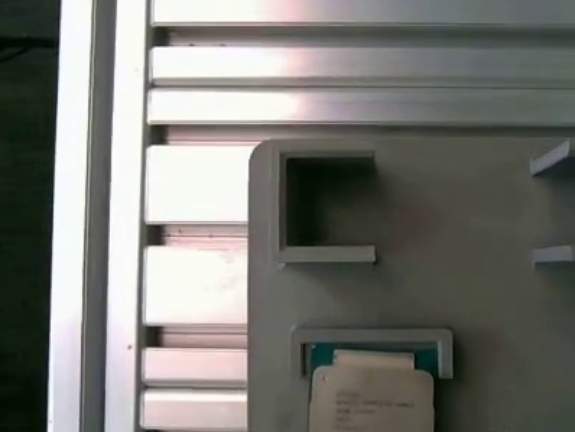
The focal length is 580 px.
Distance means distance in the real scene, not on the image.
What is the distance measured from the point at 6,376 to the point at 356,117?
108.9 centimetres

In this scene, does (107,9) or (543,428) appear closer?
(543,428)

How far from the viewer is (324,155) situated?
0.604 feet

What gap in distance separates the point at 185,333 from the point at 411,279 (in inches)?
3.58

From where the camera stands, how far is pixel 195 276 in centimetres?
22.9

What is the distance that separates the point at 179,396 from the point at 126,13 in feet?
0.505

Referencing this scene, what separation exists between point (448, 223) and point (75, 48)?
6.43 inches

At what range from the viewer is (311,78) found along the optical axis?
231 mm

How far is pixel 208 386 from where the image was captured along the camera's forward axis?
0.226 m

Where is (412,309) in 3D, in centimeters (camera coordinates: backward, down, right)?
(-21.1, 3.5, 4.7)

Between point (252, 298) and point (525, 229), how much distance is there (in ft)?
0.349

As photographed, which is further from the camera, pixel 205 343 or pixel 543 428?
pixel 205 343

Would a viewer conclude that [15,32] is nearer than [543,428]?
No

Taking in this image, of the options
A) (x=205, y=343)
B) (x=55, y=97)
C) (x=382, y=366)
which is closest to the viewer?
(x=382, y=366)

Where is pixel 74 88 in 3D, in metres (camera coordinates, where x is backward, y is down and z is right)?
(-0.240, -0.050, -0.084)

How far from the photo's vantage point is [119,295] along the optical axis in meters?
0.232

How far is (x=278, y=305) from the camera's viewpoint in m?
0.217

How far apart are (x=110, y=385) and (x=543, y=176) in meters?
0.185

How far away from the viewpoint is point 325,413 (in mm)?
196

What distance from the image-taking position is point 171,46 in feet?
0.782

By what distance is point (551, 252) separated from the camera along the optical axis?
18.3 cm

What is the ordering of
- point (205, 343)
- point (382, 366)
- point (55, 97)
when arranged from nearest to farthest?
point (382, 366), point (205, 343), point (55, 97)

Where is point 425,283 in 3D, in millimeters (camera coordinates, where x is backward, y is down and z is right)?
(-211, 26, 52)
